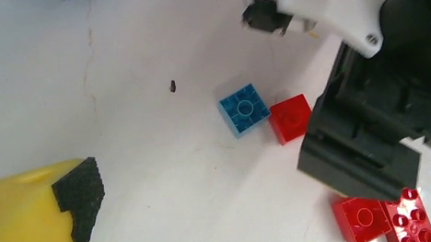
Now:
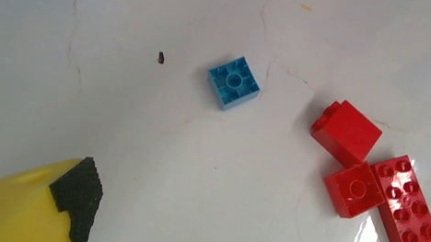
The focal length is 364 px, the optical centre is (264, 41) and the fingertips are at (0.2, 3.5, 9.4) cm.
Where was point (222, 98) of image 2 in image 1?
[236, 126]
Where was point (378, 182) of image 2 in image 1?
[384, 210]
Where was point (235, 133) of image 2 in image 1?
[246, 160]
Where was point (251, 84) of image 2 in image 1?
[262, 109]
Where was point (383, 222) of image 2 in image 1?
out of view
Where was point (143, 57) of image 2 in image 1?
[155, 85]
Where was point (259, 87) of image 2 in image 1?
[269, 112]
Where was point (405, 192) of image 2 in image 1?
[412, 220]
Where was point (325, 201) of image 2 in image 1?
[333, 229]
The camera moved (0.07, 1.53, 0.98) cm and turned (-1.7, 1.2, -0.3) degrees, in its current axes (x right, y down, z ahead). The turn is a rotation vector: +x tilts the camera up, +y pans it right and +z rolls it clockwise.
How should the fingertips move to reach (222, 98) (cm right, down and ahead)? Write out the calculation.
In image 1: (236, 126)
Lens distortion: small
Corrected for the turn = (236, 126) rotated by (1.7, -1.2, 0.3) degrees = (228, 115)
Shift in y = 115 - 98 = 17 px
Pixels from centre = 115 - 41 = 74 px
Depth = (focal length * move down - pixels from centre * move ahead) / shift = (364 * 1.53 - 74 * 0.98) / 17 = (556.92 - 72.52) / 17 = 484.4 / 17 = 28.5 cm
Right of the camera = (x - centre x) * depth / focal length = (222 - 264) * 28.5 / 364 = -3.3 cm
Down from the camera = (y - centre y) * depth / focal length = (98 - 41) * 28.5 / 364 = 4.5 cm
From the fingertips = (right, down, depth) - fingertips = (-3.3, 4.5, 28.5) - (0.2, 3.5, 9.4) = (-3.5, 1.0, 19.1) cm
If I closed now, would that point be between the fingertips? no
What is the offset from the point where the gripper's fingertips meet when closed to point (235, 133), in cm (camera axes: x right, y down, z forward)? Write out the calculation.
In image 1: (246, 160)
Lens distortion: small
Corrected for the turn = (246, 160) rotated by (1.7, -1.2, 0.3) degrees = (238, 148)
Shift in y = 148 - 133 = 15 px
Pixels from centre = 148 - 41 = 107 px
Depth = (focal length * move down - pixels from centre * move ahead) / shift = (364 * 1.53 - 107 * 0.98) / 15 = (556.92 - 104.86) / 15 = 452.06 / 15 = 30.1 cm
Right of the camera = (x - centre x) * depth / focal length = (235 - 264) * 30.1 / 364 = -2.4 cm
Down from the camera = (y - centre y) * depth / focal length = (133 - 41) * 30.1 / 364 = 7.6 cm
From the fingertips = (right, down, depth) - fingertips = (-2.4, 7.6, 30.1) - (0.2, 3.5, 9.4) = (-2.6, 4.1, 20.7) cm
If I closed now, would that point be between the fingertips? no
